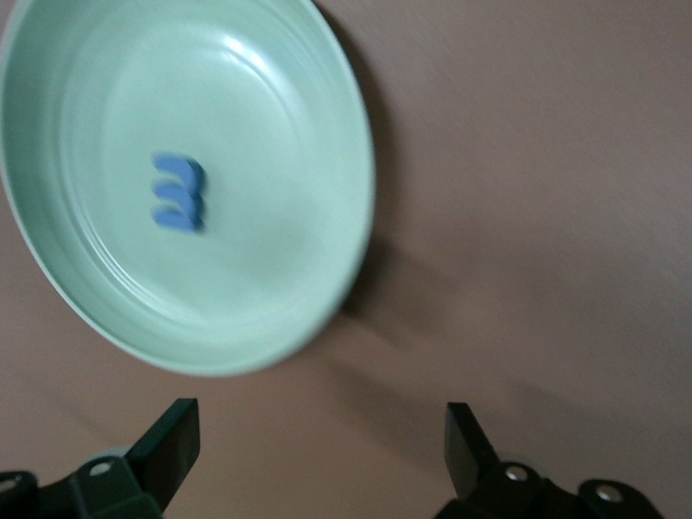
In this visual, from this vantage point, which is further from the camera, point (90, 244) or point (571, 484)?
point (90, 244)

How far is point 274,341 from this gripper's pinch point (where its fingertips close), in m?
0.051

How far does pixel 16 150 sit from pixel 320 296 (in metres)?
0.180

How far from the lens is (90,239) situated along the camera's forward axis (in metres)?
0.234

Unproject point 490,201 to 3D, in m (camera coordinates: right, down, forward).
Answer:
(0.061, -0.027, 0.180)

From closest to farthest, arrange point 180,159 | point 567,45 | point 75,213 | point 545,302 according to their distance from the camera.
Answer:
point 567,45 < point 545,302 < point 180,159 < point 75,213

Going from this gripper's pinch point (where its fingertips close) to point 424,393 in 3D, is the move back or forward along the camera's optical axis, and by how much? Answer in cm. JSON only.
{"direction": "forward", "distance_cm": 4.8}

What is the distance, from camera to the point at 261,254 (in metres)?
0.210

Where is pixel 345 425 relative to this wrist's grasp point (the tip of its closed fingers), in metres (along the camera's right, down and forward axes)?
(0.008, 0.027, 0.066)

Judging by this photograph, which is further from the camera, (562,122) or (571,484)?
(571,484)

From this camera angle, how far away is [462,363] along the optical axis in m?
0.202

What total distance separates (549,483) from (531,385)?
9.7 cm

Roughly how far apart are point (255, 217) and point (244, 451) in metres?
0.148

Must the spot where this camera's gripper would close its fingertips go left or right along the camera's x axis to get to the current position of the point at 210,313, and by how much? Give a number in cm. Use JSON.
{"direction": "left", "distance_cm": 6.4}

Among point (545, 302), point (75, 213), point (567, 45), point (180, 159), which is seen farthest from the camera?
point (75, 213)

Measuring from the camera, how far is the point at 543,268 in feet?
0.594

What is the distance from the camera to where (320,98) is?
178 mm

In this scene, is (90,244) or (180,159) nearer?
(180,159)

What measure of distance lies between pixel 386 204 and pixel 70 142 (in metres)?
0.174

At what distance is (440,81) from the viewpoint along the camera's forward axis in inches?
6.83

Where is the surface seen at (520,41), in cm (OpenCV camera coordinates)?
(6.7, -8.7, 16.2)

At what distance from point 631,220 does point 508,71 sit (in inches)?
3.04

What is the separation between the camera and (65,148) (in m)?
0.225

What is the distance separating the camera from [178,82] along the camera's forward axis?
0.658 ft

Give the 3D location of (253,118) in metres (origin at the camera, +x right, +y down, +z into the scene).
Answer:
(-0.044, -0.068, 0.194)

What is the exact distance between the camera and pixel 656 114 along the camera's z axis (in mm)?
156

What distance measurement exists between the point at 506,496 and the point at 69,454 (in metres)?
0.333
